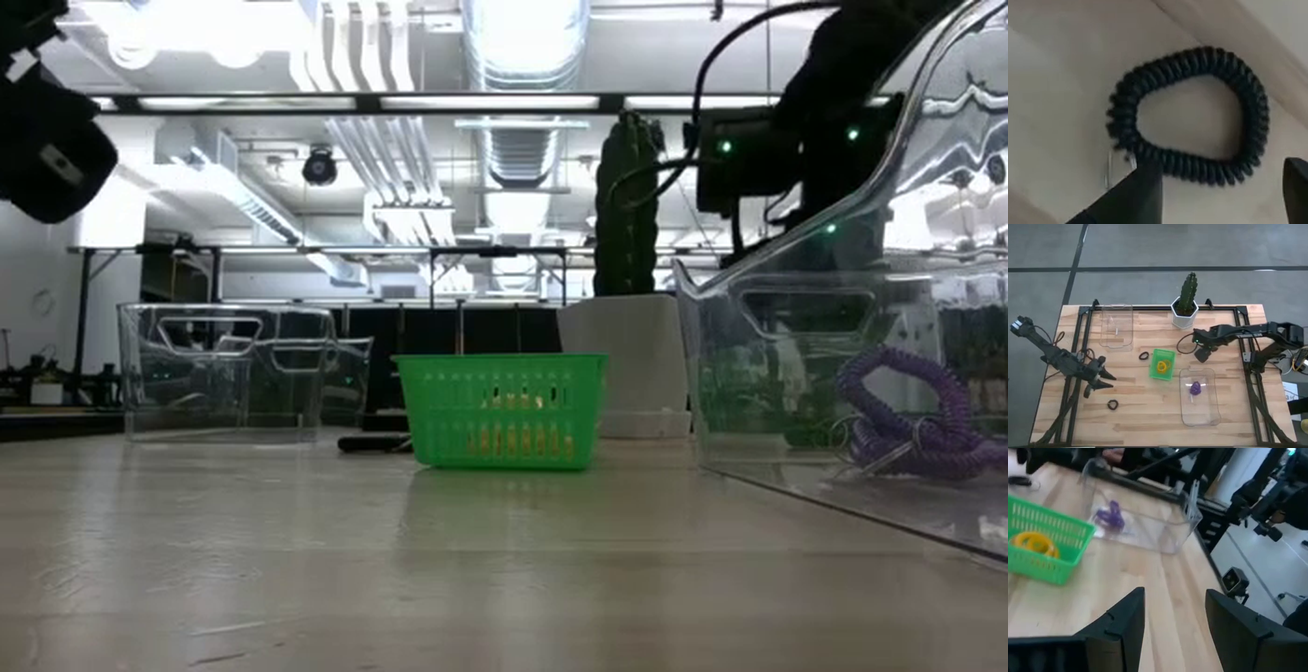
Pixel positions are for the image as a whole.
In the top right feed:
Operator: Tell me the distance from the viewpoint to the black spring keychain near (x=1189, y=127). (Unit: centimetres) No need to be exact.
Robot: ~15cm.
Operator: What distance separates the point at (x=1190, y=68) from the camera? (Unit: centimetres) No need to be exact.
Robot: ~14cm.
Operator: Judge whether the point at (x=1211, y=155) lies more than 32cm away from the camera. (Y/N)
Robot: N.
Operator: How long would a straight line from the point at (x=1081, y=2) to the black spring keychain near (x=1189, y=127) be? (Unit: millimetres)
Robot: ~59mm.
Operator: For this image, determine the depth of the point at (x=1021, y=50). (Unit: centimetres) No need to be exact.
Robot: ~14cm.
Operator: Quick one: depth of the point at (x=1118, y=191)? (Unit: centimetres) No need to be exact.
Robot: ~8cm.
